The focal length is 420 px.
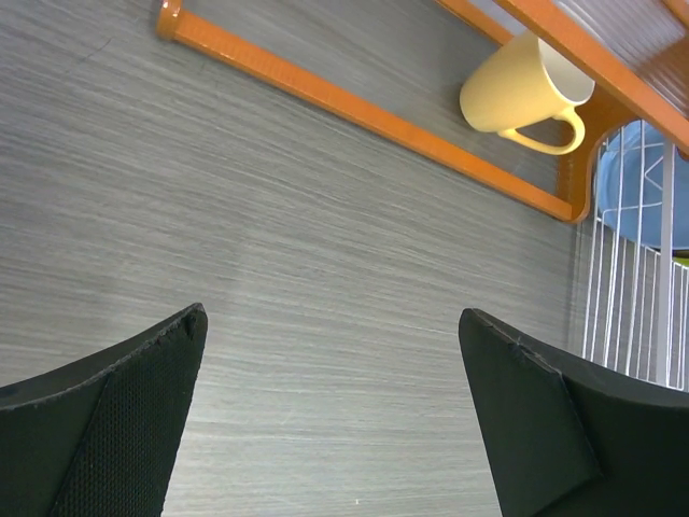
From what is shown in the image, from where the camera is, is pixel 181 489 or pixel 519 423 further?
pixel 181 489

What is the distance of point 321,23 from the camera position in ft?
1.22

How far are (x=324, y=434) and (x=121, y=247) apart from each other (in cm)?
21.3

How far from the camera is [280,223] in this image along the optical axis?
34.1 centimetres

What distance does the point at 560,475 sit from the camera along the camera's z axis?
0.272 feet

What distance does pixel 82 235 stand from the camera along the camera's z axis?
10.63 inches

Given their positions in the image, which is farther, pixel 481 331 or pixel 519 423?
pixel 481 331

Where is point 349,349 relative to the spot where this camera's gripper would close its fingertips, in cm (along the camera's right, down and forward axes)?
(0.7, 5.8, 21.6)

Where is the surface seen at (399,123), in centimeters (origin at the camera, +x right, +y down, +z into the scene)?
(5.0, -12.5, 38.4)

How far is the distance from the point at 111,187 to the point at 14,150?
0.06 metres

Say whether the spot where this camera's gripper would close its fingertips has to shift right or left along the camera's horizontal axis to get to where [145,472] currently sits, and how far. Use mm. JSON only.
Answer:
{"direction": "left", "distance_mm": 45}

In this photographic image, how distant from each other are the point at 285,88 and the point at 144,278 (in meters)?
0.18

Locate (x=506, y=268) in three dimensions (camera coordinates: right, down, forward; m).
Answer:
(0.183, 0.009, 0.479)

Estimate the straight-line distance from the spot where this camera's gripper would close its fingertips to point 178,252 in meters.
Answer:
0.19

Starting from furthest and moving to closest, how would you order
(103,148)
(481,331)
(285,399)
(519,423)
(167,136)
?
(285,399) > (167,136) > (103,148) > (481,331) > (519,423)

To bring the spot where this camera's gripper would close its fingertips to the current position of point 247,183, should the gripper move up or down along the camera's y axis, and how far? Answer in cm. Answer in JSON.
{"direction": "up", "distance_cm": 7.8}

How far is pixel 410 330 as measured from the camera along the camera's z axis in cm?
40.2

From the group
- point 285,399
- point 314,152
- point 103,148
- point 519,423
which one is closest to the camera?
point 519,423

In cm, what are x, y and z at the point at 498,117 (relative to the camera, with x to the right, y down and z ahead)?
(14.9, -13.8, 40.8)

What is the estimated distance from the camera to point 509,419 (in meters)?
0.11

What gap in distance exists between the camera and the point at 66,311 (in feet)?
0.86

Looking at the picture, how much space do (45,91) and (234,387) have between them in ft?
0.77

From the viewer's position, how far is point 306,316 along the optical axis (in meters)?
0.35

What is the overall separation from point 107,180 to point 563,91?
36.8cm

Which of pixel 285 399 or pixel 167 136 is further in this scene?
pixel 285 399

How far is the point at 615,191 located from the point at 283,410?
0.50m

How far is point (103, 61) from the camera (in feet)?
0.93
